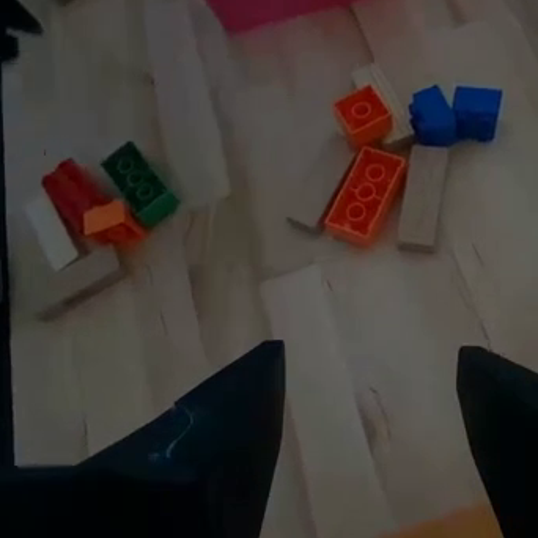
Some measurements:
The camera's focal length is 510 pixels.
**Passing an item from the spot of the green brick @ [151, 198] to the spot of the orange brick @ [375, 181], which image direction does it move: right or left?**
Right.

**Which would a vertical shutter slit moving right-to-left across the frame expose last, the green brick @ [151, 198] or the orange brick @ [375, 181]?**
The green brick.

